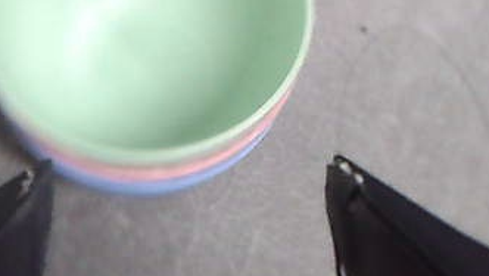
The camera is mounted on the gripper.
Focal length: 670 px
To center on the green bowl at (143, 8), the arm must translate left.
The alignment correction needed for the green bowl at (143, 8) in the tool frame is 1.1 in to the left and 1.8 in down.
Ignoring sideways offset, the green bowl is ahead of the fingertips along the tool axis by 10.2 in.
